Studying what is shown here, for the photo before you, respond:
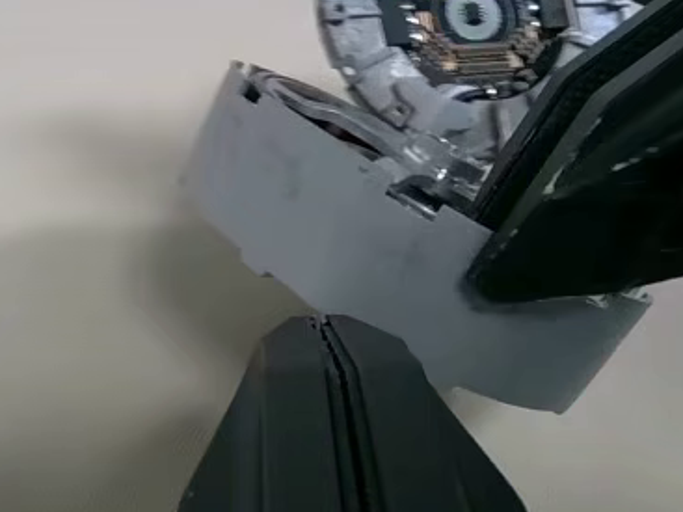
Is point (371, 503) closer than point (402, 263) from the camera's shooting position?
Yes

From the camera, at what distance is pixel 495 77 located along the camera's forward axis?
161mm

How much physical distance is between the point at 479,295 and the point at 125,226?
102 mm

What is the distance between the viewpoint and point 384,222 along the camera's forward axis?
0.107 metres

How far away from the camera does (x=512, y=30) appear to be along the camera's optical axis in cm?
16.3

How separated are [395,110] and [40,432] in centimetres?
9.5

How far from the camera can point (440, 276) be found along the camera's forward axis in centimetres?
10.7

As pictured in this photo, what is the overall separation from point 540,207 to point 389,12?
0.261 feet

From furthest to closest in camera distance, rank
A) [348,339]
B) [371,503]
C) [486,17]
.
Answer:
[486,17], [348,339], [371,503]

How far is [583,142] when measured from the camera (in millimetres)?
97

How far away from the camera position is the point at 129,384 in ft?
0.456

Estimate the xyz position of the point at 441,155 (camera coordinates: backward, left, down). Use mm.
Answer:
(-139, -18, -18)

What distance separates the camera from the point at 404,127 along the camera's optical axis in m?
0.155

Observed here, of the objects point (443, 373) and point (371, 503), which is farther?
point (443, 373)

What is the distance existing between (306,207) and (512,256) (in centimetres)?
3.2

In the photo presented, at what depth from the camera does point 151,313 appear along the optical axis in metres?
0.156

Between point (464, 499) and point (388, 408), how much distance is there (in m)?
0.011

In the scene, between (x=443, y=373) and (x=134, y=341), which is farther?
(x=134, y=341)

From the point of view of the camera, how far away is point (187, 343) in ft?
0.500

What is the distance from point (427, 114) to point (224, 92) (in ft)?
0.156

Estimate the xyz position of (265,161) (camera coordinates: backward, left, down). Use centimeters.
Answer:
(-11.8, 1.3, -1.5)

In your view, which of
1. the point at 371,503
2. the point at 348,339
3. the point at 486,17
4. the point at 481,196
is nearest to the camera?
the point at 371,503

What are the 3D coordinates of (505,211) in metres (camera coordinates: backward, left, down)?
(-0.111, -0.024, -0.006)
